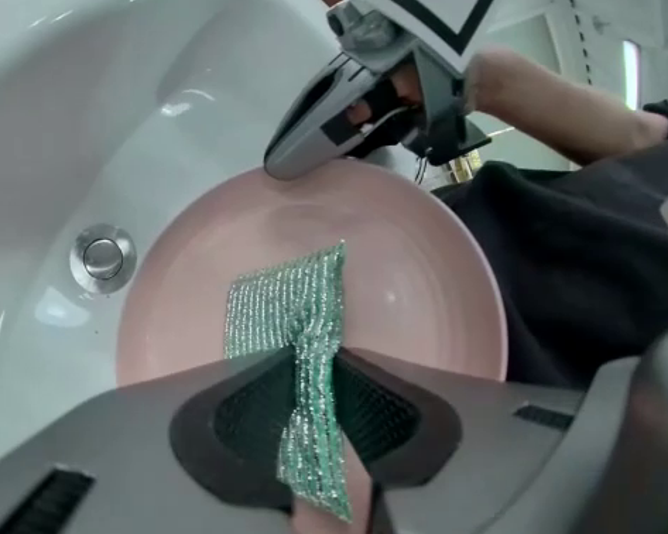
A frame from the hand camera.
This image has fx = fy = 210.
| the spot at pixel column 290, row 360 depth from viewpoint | 0.102 m. |
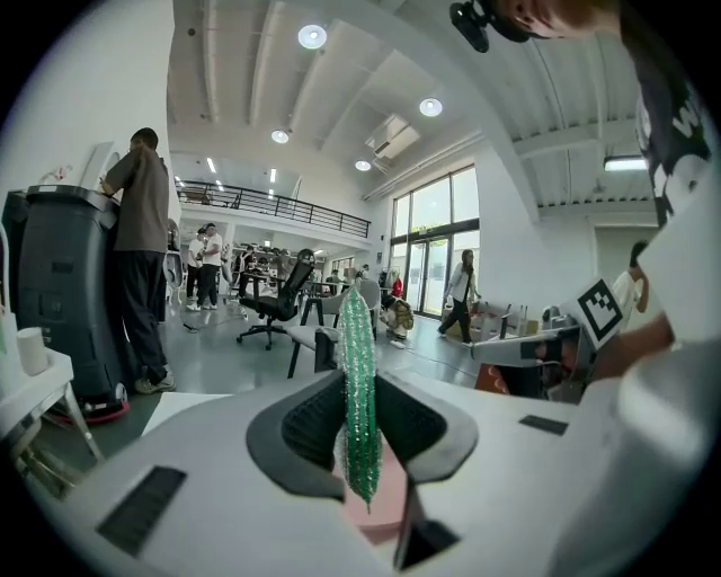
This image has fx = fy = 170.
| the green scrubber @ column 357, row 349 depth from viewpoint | 0.097 m. |
